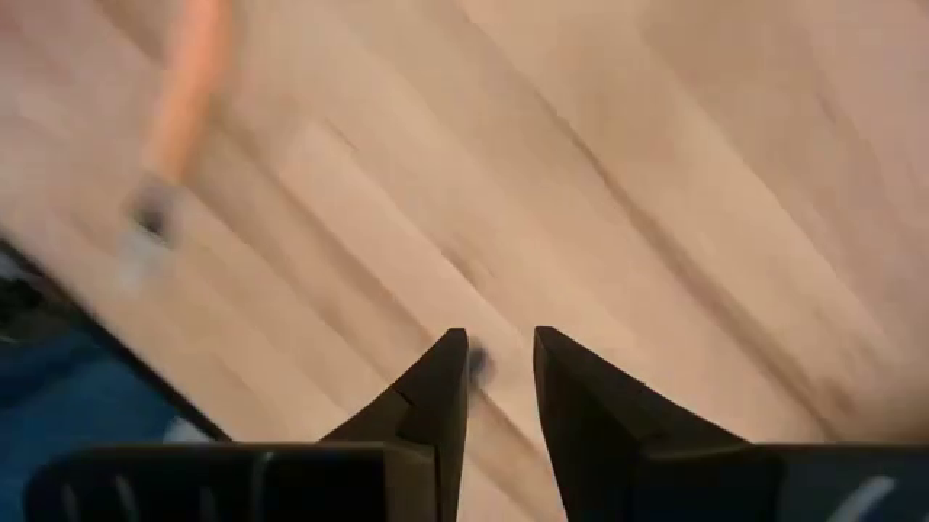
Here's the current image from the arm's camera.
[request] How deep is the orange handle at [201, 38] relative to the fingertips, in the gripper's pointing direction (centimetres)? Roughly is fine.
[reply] 18 centimetres
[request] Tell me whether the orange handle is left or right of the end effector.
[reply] left
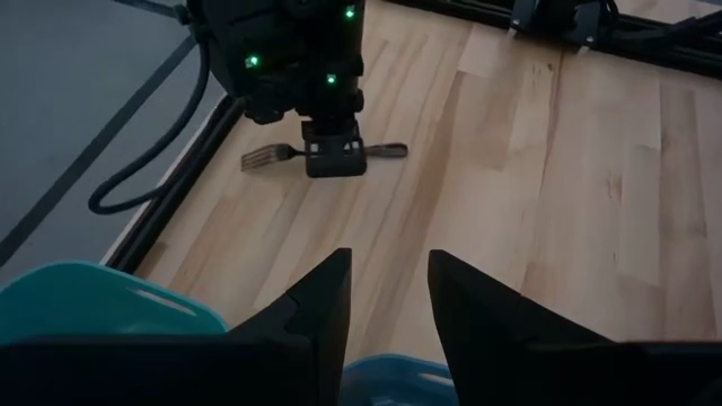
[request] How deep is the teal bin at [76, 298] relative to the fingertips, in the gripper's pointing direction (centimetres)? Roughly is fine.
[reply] 14 centimetres
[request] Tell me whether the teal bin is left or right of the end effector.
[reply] left
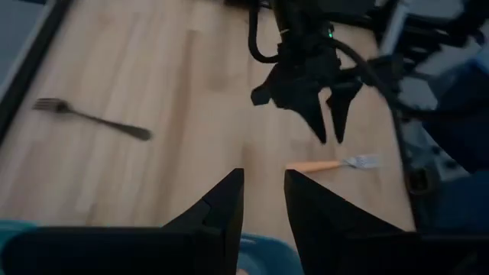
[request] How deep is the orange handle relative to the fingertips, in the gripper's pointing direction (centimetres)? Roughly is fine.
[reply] 32 centimetres
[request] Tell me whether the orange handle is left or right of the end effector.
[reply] right
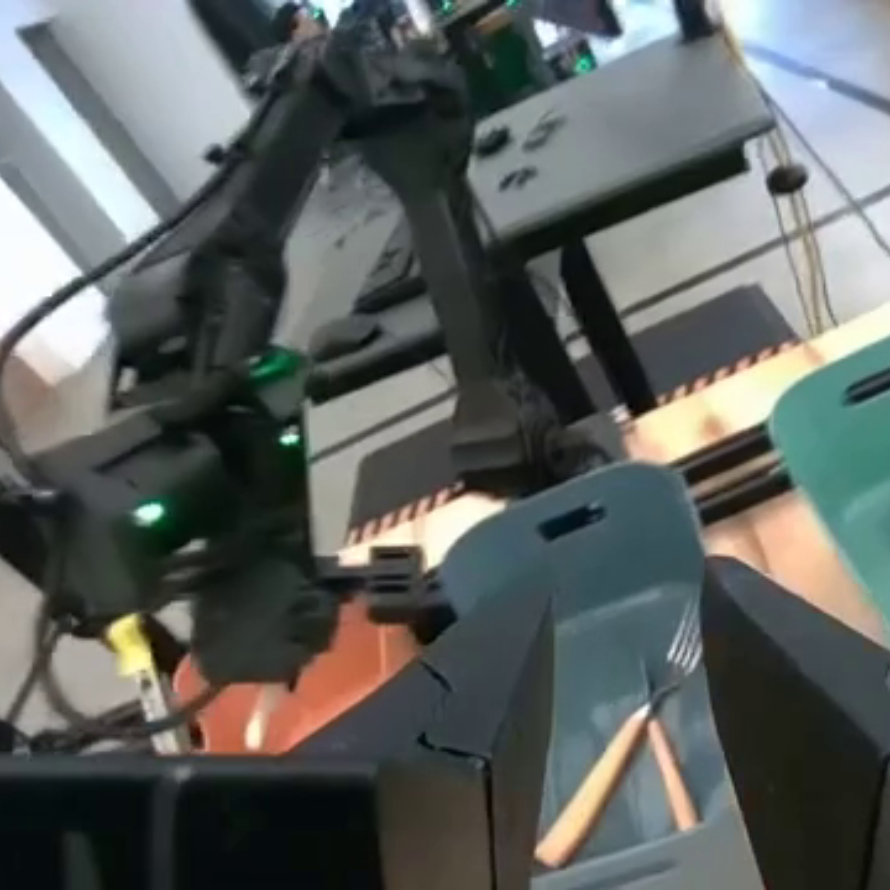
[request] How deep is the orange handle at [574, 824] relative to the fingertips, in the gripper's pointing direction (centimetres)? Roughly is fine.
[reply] 29 centimetres
